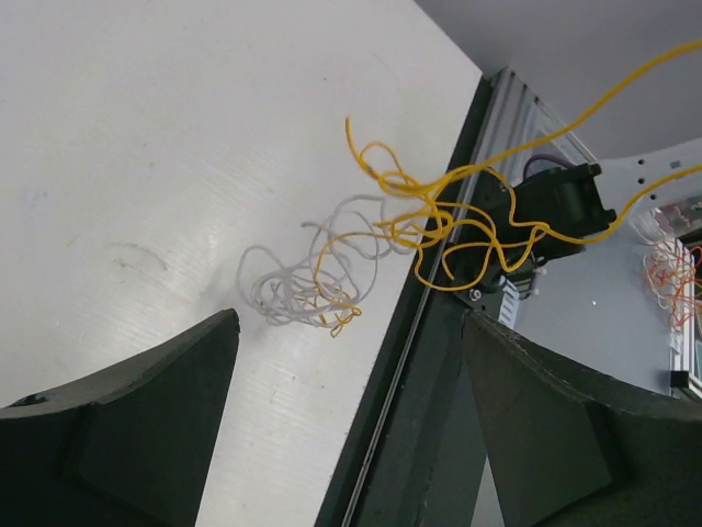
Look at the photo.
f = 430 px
Input: Please compare the spot at (610, 440) and the spot at (343, 112) and say which is nearer to the camera.
Output: The spot at (610, 440), it seems.
Input: How far is the spot at (423, 328) from me, looking through this camera in cm?
Output: Maybe 45.6 cm.
Input: What depth would a depth sensor at the camera report for the spot at (72, 56) in cm?
Output: 32.9 cm, roughly.
Input: Checking: how far is the spot at (567, 112) from my camera right now in cm?
Output: I'd estimate 69.5 cm.
Input: Give the depth of the spot at (251, 450) relative to the camera. (in cm)
Output: Maybe 33.5 cm.
Input: Estimate the camera's range to the spot at (309, 324). (in cm)
Output: It's roughly 38.7 cm from the lens.
Input: dist the spot at (567, 112) to the spot at (610, 440) in cm?
Output: Roughly 75.7 cm in a straight line.
